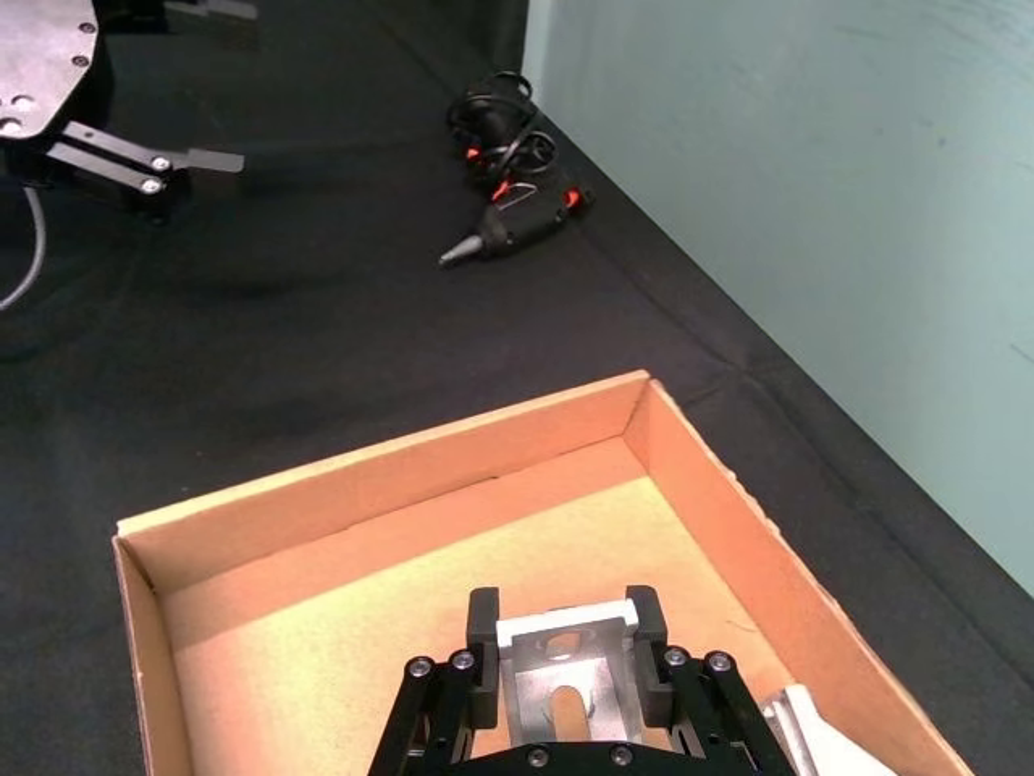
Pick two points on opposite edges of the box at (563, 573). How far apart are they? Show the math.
Actual span: about 22.1 cm
Endpoints: (118, 573), (808, 573)
Span in pixels = 808 - 118 = 690 px
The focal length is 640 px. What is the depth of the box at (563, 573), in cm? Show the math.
Distance = focal length * actual span / span in pixels = 640 * 22.1 / 690 = 20.5 cm
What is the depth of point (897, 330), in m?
0.576
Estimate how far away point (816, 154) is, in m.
0.604
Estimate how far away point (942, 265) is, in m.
0.527
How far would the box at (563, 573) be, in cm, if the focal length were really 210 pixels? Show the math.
Distance = focal length * actual span / span in pixels = 210 * 22.1 / 690 = 6.7 cm
